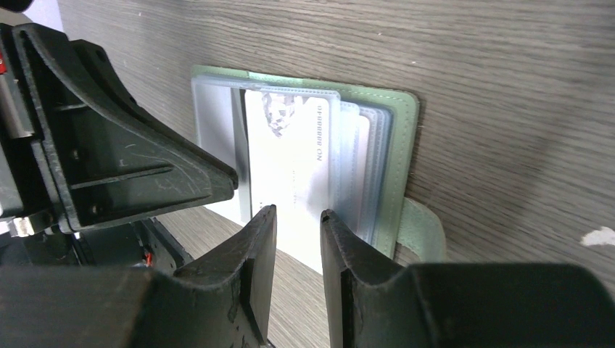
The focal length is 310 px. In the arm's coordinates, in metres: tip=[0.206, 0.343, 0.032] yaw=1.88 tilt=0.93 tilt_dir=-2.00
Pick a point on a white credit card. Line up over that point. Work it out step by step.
White credit card: pixel (287, 117)
Spot straight below the gripper: (315, 208)
Gap right in the image ≈ -0.013 m
Gap up in the image ≈ 0.044 m
Image right, in the arm's axes = (cos(yaw), sin(yaw)) = (cos(1.88), sin(1.88)) = (-0.304, 0.953)
Image up, in the arm's axes = (-sin(yaw), cos(yaw)) = (-0.953, -0.304)
Move = gap right × image right + gap up × image up = -0.013 × (-0.304, 0.953) + 0.044 × (-0.953, -0.304) = (-0.038, -0.026) m
New position = tip + move = (0.206, 0.343) + (-0.038, -0.026) = (0.168, 0.317) m
Distance to move = √((-0.038)² + (-0.026)²) = 0.046 m
Lined up before the move (within 0.02 m)? 0.046 ≥ 0.02, so no
